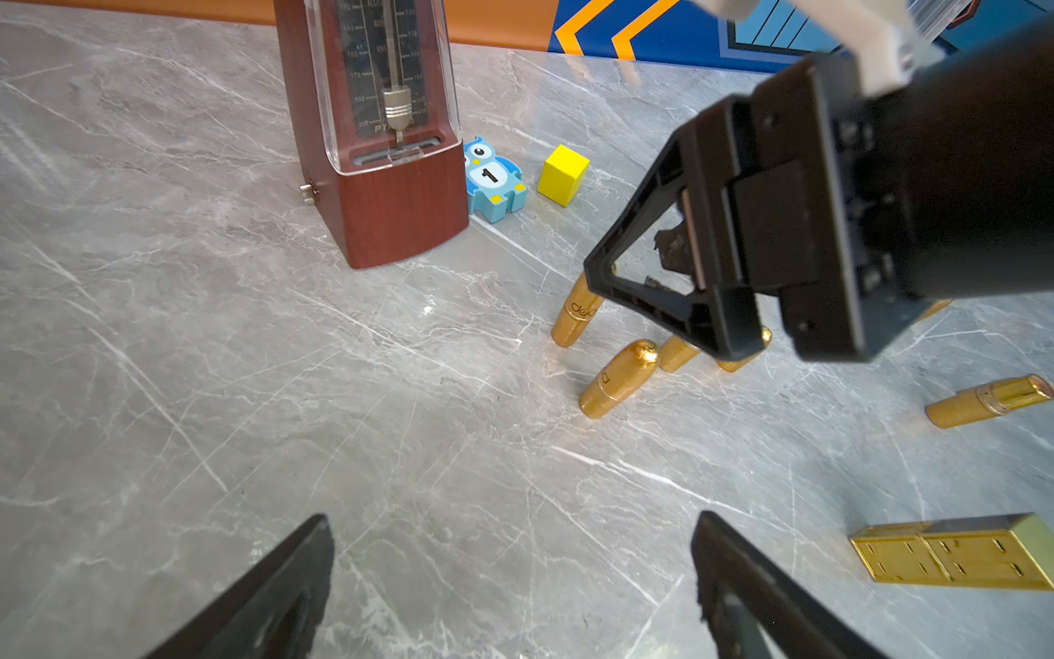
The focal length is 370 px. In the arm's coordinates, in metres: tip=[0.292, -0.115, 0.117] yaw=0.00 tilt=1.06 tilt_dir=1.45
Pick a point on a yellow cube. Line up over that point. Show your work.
Yellow cube: at (565, 166)
Spot straight below the gripper: (471, 554)
Error right in the image ≈ 0.055 m
Error up in the image ≈ 0.251 m
Image right, in the arm's axes = (cos(yaw), sin(yaw)) = (cos(0.00), sin(0.00)) = (1.000, 0.000)
Image up, in the arm's axes = (-sin(yaw), cos(yaw)) = (0.000, 1.000)
Move = error right × image right + error up × image up = 0.055 × (1.000, 0.000) + 0.251 × (0.000, 1.000) = (0.055, 0.251) m
Goal = tip + move = (0.292, -0.115) + (0.055, 0.251) = (0.347, 0.136) m
Distance to move = √(0.055² + 0.251²) = 0.257 m
Lined up already (within 0.02 m)? 0.257 ≥ 0.02, so no
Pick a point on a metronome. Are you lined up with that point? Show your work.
Metronome: at (368, 72)
Spot straight below the gripper: (471, 554)
Error right in the image ≈ -0.074 m
Error up in the image ≈ 0.184 m
Image right, in the arm's axes = (cos(yaw), sin(yaw)) = (cos(0.00), sin(0.00)) = (1.000, 0.000)
Image up, in the arm's axes = (-sin(yaw), cos(yaw)) = (0.000, 1.000)
Move = error right × image right + error up × image up = -0.074 × (1.000, 0.000) + 0.184 × (0.000, 1.000) = (-0.074, 0.184) m
Goal = tip + move = (0.292, -0.115) + (-0.074, 0.184) = (0.218, 0.069) m
Distance to move = √((-0.074)² + 0.184²) = 0.198 m
Lined up (within 0.02 m)? 0.198 ≥ 0.02, so no
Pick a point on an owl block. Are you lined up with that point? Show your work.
Owl block: at (495, 177)
Spot straight below the gripper: (471, 554)
Error right in the image ≈ 0.001 m
Error up in the image ≈ 0.239 m
Image right, in the arm's axes = (cos(yaw), sin(yaw)) = (cos(0.00), sin(0.00)) = (1.000, 0.000)
Image up, in the arm's axes = (-sin(yaw), cos(yaw)) = (0.000, 1.000)
Move = error right × image right + error up × image up = 0.001 × (1.000, 0.000) + 0.239 × (0.000, 1.000) = (0.001, 0.239) m
Goal = tip + move = (0.292, -0.115) + (0.001, 0.239) = (0.293, 0.124) m
Distance to move = √(0.001² + 0.239²) = 0.239 m
Lined up (within 0.02 m)? 0.239 ≥ 0.02, so no
